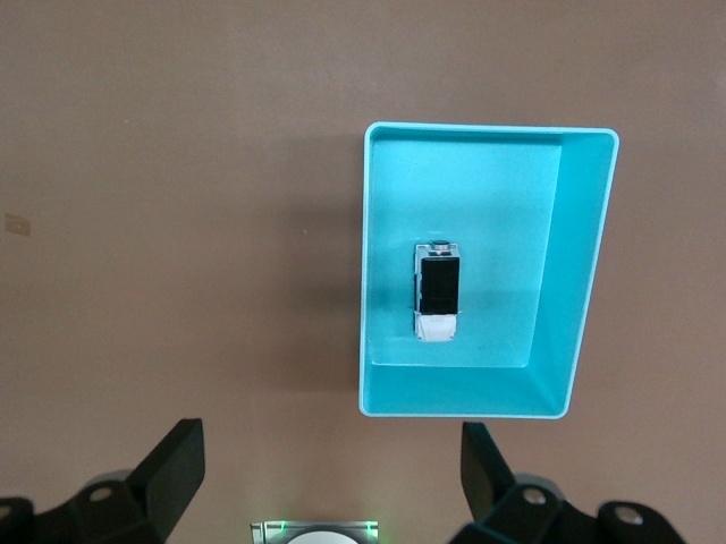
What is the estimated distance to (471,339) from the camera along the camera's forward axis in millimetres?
582

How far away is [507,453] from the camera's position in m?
0.64

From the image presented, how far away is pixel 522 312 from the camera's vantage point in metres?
0.57

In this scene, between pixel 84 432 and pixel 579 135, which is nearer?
pixel 579 135

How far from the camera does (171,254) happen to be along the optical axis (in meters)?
0.55

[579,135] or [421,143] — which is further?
[421,143]

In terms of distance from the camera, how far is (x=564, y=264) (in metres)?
0.50

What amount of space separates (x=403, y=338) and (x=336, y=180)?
222 mm

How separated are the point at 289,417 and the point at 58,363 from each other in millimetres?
323

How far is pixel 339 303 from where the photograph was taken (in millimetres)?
568

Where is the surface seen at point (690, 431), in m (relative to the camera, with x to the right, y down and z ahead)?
(0.468, 0.228, 0.628)

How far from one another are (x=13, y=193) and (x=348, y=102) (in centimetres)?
41.9

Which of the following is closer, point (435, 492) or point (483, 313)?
point (483, 313)

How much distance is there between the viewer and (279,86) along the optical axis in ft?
1.61

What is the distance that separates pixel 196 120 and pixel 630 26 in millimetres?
490

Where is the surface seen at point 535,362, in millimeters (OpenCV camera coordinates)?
(221, 115, 569)

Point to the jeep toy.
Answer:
(436, 295)

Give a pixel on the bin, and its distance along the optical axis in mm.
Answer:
[574, 273], 479 mm

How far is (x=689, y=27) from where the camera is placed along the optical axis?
1.551 ft
